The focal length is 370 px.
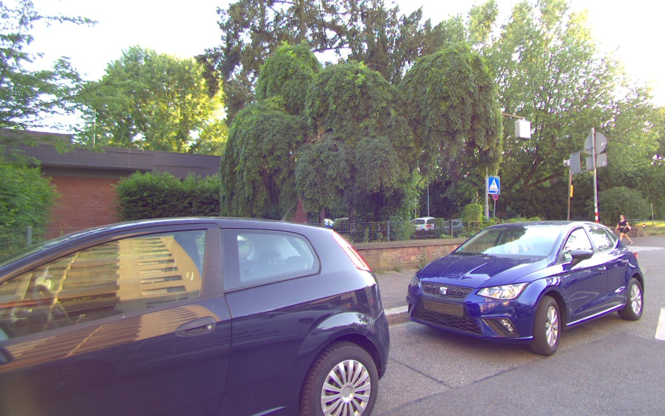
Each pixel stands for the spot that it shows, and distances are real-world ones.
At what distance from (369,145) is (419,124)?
1673 mm

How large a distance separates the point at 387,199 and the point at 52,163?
1290 cm

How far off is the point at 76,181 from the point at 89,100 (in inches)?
228

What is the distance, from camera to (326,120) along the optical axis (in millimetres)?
9402

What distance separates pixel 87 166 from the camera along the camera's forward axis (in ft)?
48.3

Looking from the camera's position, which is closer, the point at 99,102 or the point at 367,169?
the point at 367,169

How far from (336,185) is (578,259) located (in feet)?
17.8

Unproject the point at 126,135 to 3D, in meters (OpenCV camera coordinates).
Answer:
(-24.19, -8.17, 43.00)

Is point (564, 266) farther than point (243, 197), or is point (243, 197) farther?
point (243, 197)

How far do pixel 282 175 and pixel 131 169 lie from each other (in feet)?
30.3

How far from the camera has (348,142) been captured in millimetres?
9209

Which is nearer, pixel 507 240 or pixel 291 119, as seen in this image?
pixel 507 240

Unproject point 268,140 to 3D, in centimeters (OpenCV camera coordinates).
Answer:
(-168, -169, 953)

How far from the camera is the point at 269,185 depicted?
36.8 ft

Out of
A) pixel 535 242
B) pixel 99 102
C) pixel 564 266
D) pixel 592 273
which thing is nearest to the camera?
pixel 564 266

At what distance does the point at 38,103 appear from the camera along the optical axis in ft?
26.0

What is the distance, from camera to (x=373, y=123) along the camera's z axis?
9.14 metres

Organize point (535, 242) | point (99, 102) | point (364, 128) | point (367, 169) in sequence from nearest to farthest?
1. point (535, 242)
2. point (367, 169)
3. point (364, 128)
4. point (99, 102)

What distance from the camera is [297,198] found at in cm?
908

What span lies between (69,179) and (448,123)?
14.2 m

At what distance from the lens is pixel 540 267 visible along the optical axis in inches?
162

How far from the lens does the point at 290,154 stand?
32.5 ft

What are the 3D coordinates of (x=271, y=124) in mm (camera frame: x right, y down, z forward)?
(-1603, -2103, 9552)
